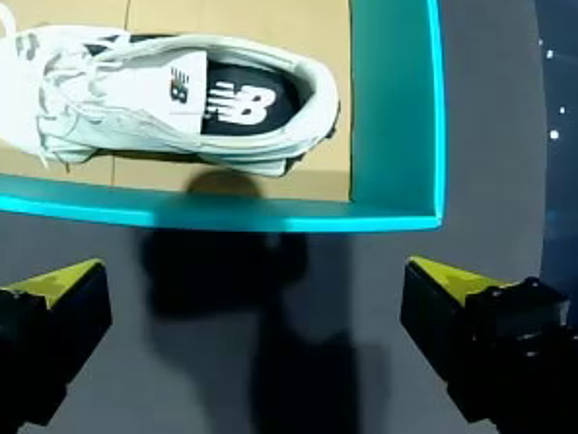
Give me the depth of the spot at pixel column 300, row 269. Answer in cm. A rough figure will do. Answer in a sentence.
From the viewpoint of this photo, the spot at pixel column 300, row 269 is 38 centimetres away.
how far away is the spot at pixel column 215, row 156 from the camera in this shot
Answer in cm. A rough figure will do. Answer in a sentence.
The spot at pixel column 215, row 156 is at a depth of 27 centimetres.
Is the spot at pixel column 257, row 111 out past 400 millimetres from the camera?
no
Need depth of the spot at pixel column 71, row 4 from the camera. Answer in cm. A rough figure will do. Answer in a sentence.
Looking through the camera, the spot at pixel column 71, row 4 is about 29 centimetres away.
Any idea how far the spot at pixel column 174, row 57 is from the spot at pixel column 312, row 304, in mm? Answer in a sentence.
A string stretched from the spot at pixel column 174, row 57 to the spot at pixel column 312, row 304 would measure 253 millimetres.
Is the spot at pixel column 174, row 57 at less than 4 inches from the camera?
no
